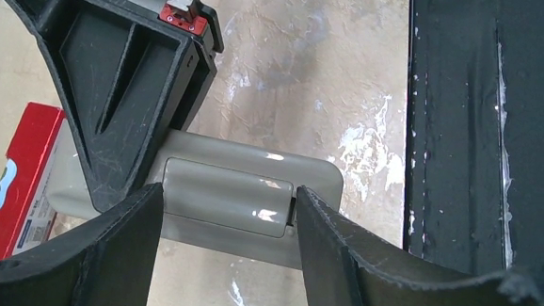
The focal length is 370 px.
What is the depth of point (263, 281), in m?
0.283
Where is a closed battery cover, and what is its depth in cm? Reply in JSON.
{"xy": [229, 198], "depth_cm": 15.0}
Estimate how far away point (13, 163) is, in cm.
31.3
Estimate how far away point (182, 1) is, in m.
0.140
